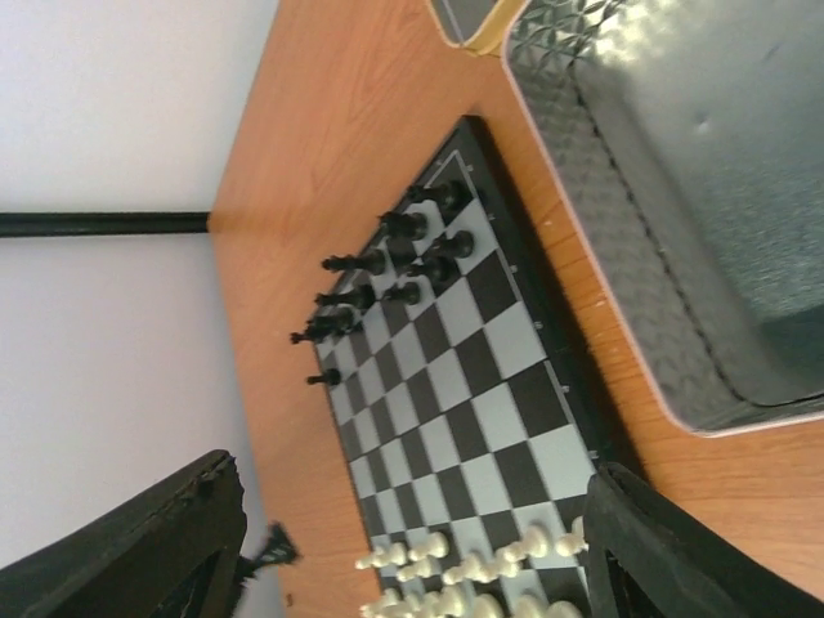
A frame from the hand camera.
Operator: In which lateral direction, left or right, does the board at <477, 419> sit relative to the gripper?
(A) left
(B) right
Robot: (B) right
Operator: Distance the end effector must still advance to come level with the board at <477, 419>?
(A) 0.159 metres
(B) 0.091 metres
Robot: (A) 0.159 metres
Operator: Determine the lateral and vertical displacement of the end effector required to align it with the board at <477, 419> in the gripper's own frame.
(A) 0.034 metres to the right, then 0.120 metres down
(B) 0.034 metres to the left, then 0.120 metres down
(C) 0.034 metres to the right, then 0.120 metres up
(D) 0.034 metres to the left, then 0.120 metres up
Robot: (A) 0.034 metres to the right, then 0.120 metres down
